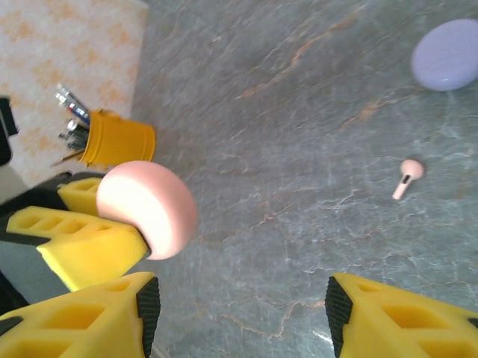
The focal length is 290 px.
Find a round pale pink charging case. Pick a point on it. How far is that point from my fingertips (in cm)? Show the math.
Where the fingertips would meet: at (243, 286), depth ≈ 9.3 cm
Round pale pink charging case: at (142, 194), depth ≈ 12.1 cm
Ahead = object depth − fingertip depth = 12.1 − 9.3 = 2.8 cm
Right of the fingertips ≈ -4.2 cm
Down from the fingertips ≈ -2.8 cm
Straight-line distance = √(ahead² + right² + down²) = √(2.8² + (-4.2)² + (-2.8)²) = 5.8 cm
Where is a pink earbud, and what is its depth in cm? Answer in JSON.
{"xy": [412, 169], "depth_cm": 21.8}
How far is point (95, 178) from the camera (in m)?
0.174
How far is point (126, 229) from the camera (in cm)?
12.6
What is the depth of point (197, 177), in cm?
43.6
